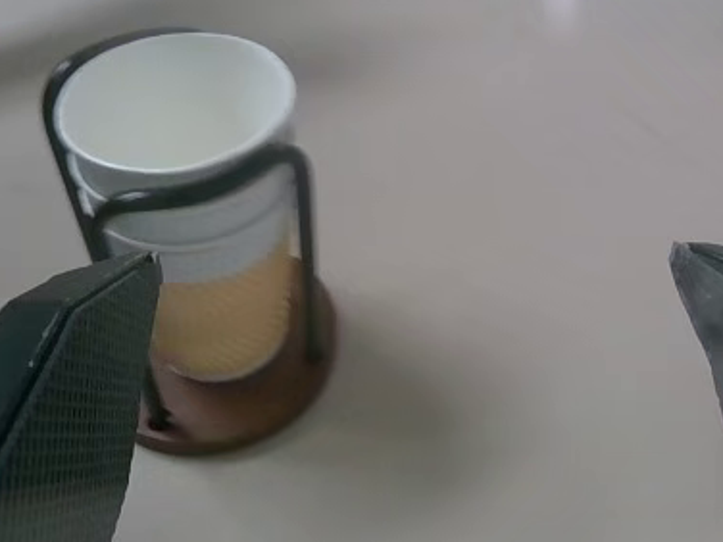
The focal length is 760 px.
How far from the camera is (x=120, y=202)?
8.12 inches

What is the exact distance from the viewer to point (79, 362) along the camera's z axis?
76 millimetres

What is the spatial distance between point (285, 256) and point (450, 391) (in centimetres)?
9.1

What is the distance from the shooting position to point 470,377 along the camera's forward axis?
310 mm

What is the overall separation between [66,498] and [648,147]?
402 mm

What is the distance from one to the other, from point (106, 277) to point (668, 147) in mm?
393

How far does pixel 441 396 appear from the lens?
305mm

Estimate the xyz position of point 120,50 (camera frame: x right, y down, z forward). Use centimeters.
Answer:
(-7.7, -7.0, 23.4)

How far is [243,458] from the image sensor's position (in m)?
0.284

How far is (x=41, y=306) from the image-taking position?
3.01 inches

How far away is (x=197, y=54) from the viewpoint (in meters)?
0.235

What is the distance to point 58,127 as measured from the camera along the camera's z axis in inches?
8.47

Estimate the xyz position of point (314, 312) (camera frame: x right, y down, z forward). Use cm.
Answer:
(-1.8, 1.6, 29.6)

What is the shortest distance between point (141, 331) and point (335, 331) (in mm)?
230

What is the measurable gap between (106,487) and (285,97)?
159 millimetres

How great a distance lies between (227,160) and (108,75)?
5.6 cm

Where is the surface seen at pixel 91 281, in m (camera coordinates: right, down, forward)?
(-0.030, 0.001, 0.085)

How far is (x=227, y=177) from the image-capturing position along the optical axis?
0.210m
